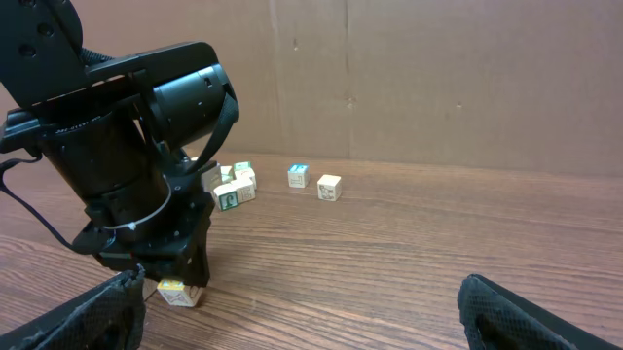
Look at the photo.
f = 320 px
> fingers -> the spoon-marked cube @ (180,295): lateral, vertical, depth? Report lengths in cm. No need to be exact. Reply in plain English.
Estimate: 13 centimeters left, 16 centimeters down and 16 centimeters forward.
